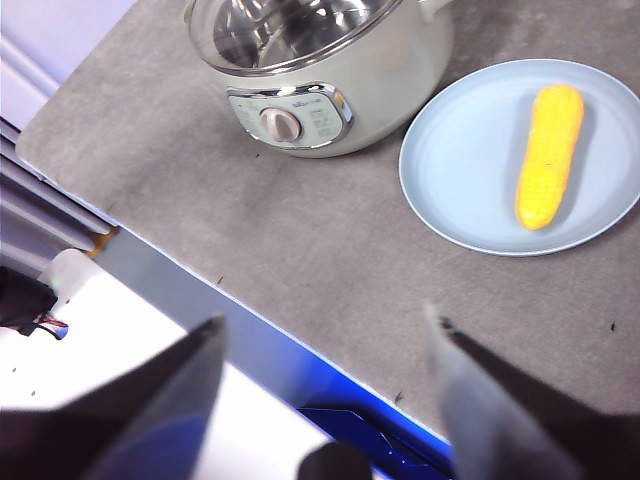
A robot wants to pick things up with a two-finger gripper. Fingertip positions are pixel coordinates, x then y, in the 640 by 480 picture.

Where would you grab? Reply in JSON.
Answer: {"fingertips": [[511, 164], [586, 168]]}

